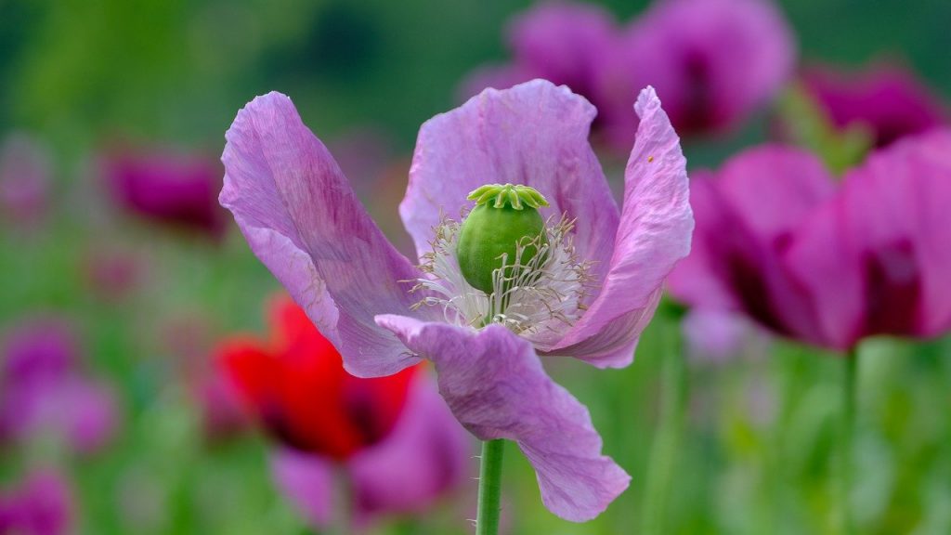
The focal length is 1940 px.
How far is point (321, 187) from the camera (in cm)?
39.0
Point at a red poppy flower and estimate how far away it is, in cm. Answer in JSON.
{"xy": [311, 387], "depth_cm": 55.7}
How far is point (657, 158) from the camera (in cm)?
36.4
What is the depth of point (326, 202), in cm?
39.2
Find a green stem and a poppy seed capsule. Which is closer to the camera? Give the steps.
Green stem: pixel (848, 437), depth ≈ 48.1 cm
Poppy seed capsule: pixel (501, 233), depth ≈ 39.0 cm
Compare the depths: 39.0 < 48.1
Closer: poppy seed capsule
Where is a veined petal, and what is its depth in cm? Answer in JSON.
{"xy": [316, 233], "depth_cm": 39.5}
